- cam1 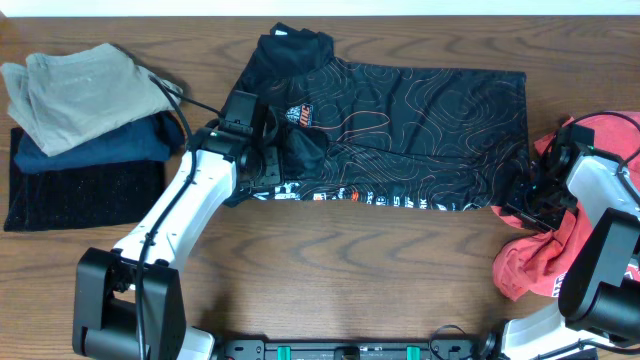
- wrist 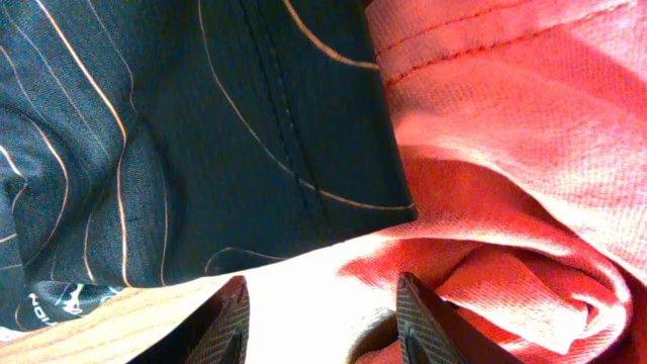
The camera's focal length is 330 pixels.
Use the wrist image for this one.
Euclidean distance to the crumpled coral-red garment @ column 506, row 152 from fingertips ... 63 mm
